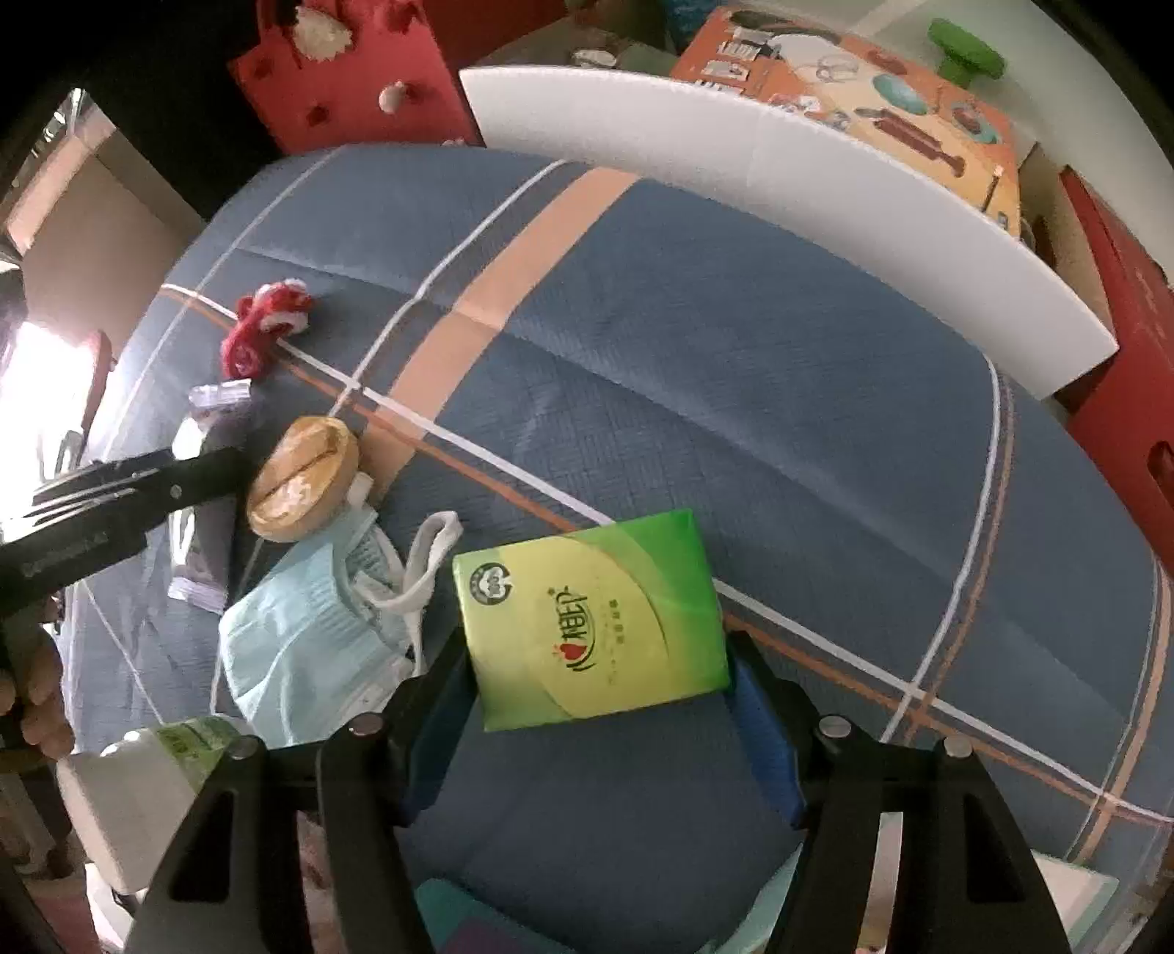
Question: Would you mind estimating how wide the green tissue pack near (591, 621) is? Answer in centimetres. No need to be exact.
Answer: 6 cm

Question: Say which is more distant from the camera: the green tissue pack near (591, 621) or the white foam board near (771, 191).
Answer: The white foam board

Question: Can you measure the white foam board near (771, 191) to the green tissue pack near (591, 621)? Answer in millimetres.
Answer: 220 mm

